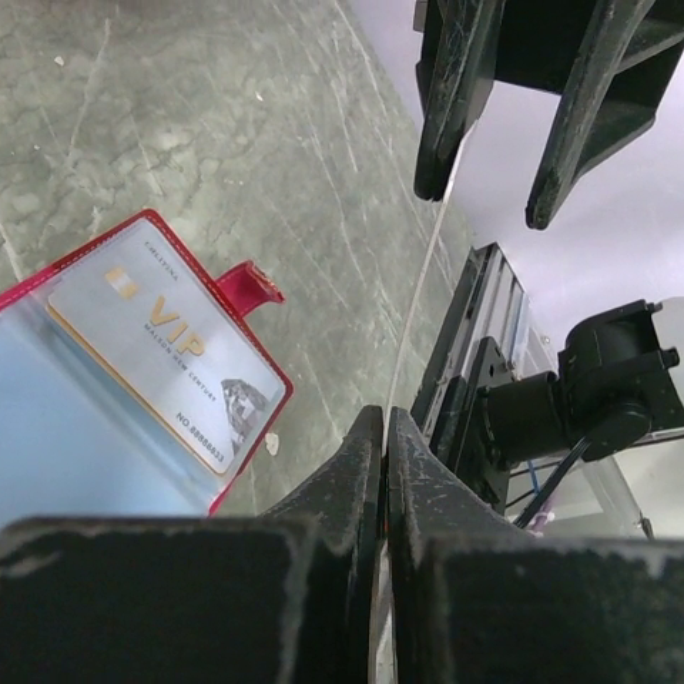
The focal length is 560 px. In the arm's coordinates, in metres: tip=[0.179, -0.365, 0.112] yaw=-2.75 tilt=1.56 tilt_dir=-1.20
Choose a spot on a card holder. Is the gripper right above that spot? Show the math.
Card holder: at (42, 433)
Going straight down, the gripper lands at: (177, 495)
Error right in the image ≈ -0.049 m
Error up in the image ≈ 0.001 m
Image right, in the arm's axes = (cos(yaw), sin(yaw)) = (cos(-2.75), sin(-2.75)) = (-0.924, -0.382)
Image up, in the arm's axes = (-sin(yaw), cos(yaw)) = (0.382, -0.924)
Move = error right * image right + error up * image up = -0.049 * (-0.924, -0.382) + 0.001 * (0.382, -0.924) = (0.046, 0.018) m
Target = tip + move = (0.179, -0.365) + (0.046, 0.018) = (0.225, -0.347) m
Length of the move = sqrt(0.046^2 + 0.018^2) = 0.049 m
Lined up (within 0.02 m)? 0.049 >= 0.02, so no
